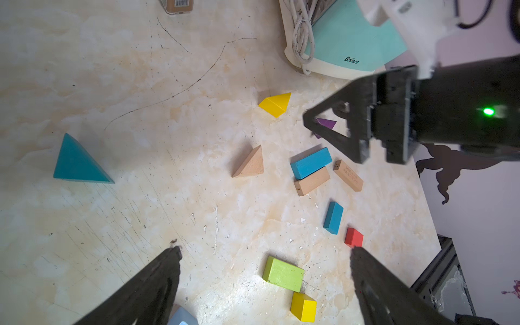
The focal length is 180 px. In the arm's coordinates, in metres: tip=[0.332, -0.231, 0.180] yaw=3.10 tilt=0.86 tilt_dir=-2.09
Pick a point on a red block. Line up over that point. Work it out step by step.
Red block: at (354, 236)
Where the gripper would land: (201, 229)
Error right in the picture ~ 0.286 m
Error up in the picture ~ -0.023 m
Picture right, in the arm's axes = (cos(yaw), sin(yaw)) = (cos(3.10), sin(3.10)) = (-0.999, 0.042)
Picture up, in the arm's axes = (-sin(yaw), cos(yaw)) = (-0.042, -0.999)
Move = error right * picture right + error up * picture up = 0.286 * (-0.999, 0.042) + (-0.023) * (-0.042, -0.999) = (-0.285, 0.035) m
Goal = tip + move = (0.332, -0.231) + (-0.285, 0.035) = (0.047, -0.196) m
Length of the move = sqrt((-0.285)**2 + 0.035**2) = 0.287 m
Already lined up (within 0.02 m)? 0.287 >= 0.02, so no
